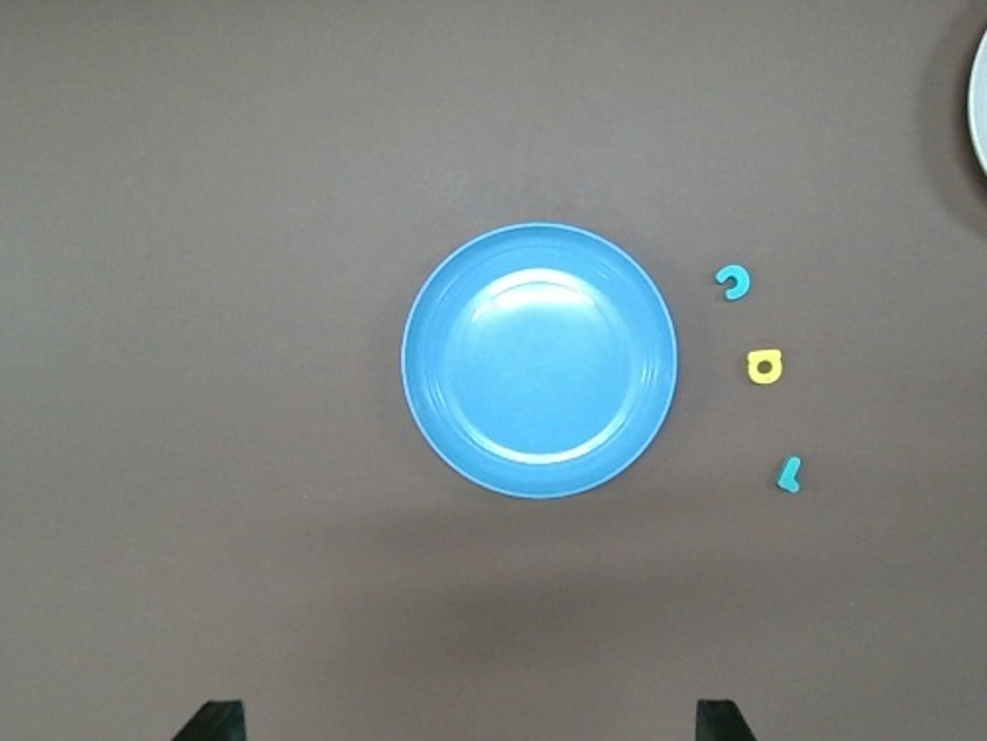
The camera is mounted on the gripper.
Operator: Width across the blue plate, please. In millimetres, please.
Robot: 196 millimetres
Operator: What's the depth of the blue plate in this frame? In millimetres, please.
Robot: 561 millimetres
